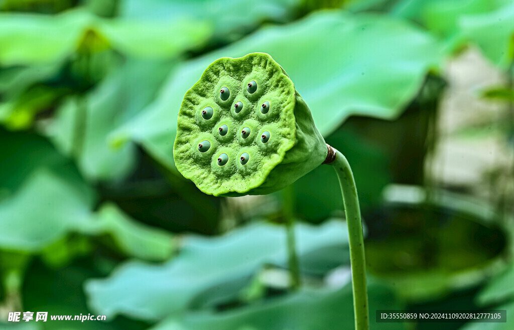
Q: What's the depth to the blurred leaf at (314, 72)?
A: It's about 71.7 cm away.
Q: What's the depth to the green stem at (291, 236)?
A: It's about 72.6 cm away.
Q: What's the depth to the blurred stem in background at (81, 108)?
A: It's about 99.6 cm away.
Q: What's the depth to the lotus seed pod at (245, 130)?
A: It's about 41.5 cm away.
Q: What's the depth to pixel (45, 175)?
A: It's about 88.8 cm away.
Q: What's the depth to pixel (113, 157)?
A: It's about 96.9 cm away.
